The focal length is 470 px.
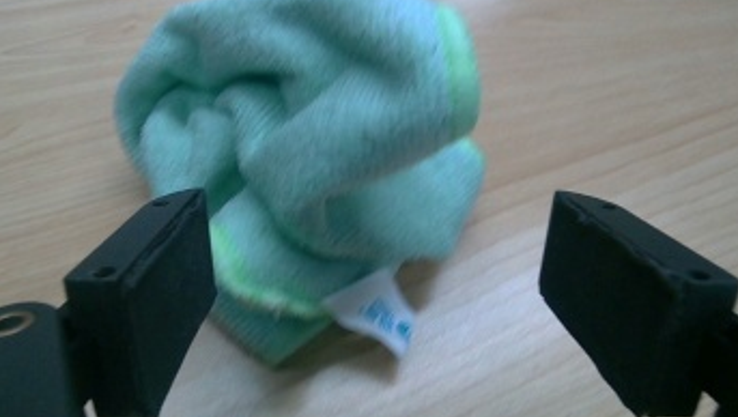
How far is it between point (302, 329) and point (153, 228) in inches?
2.75

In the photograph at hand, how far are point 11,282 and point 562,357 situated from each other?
19.2cm

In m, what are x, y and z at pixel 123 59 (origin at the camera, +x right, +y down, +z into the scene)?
(-0.126, -0.077, 0.236)

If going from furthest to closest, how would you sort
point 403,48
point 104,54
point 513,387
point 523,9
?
1. point 523,9
2. point 104,54
3. point 513,387
4. point 403,48

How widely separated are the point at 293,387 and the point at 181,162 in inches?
3.24

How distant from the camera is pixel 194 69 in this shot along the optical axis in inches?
6.25

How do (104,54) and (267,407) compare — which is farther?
(104,54)

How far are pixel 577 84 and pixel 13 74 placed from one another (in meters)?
0.284

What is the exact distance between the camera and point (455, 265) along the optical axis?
6.91 inches

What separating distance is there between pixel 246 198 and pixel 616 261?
0.094m

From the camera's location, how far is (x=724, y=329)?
0.237 feet

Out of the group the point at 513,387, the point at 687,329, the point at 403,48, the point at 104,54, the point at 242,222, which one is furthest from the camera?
the point at 104,54

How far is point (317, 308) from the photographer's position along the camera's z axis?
0.425ft

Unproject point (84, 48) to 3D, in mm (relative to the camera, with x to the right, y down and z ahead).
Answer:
(-149, -84, 240)

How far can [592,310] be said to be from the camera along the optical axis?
0.298 ft

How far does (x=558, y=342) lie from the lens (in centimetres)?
16.0

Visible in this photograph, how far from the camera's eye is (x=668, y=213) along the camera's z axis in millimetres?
200

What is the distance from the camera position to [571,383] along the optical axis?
0.152m

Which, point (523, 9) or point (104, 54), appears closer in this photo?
point (104, 54)

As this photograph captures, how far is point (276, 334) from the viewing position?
139 mm

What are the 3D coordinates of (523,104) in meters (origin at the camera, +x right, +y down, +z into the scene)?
(0.076, -0.051, 0.236)

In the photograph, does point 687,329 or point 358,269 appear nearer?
point 687,329
